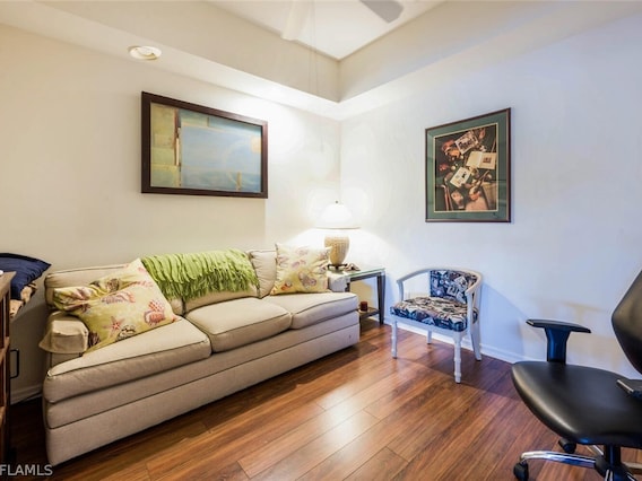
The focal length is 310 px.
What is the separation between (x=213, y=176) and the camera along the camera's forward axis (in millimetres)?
2761

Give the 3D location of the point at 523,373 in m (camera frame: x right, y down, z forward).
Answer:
(0.92, 0.60, 1.35)

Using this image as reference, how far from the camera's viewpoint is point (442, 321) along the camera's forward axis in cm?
220

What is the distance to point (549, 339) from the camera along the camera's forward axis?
151cm

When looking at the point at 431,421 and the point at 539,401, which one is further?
the point at 431,421

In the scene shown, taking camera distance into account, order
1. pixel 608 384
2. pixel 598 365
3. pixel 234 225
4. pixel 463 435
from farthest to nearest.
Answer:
pixel 234 225
pixel 598 365
pixel 463 435
pixel 608 384

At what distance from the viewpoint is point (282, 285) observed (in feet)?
8.78

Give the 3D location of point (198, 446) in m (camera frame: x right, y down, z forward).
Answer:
(-0.62, 1.06, 1.61)

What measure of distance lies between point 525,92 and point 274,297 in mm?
2539

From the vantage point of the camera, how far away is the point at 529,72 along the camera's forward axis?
2.24 meters

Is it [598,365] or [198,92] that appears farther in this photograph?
[198,92]

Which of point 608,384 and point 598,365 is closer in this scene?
point 608,384

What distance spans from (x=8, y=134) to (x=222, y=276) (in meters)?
1.56

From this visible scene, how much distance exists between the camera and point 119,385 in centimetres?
160

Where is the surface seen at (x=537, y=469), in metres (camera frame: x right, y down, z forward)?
(1.00, 1.06, 1.38)

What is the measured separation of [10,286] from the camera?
4.94 feet

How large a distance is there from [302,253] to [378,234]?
1009 mm

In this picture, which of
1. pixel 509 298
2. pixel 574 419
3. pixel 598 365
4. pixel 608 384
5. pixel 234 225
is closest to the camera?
pixel 574 419

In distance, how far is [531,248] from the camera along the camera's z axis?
2.27m

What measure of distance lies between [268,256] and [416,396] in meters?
1.65

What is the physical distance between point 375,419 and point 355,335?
3.12 ft

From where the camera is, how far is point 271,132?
3.13 m

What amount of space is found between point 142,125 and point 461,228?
272 centimetres
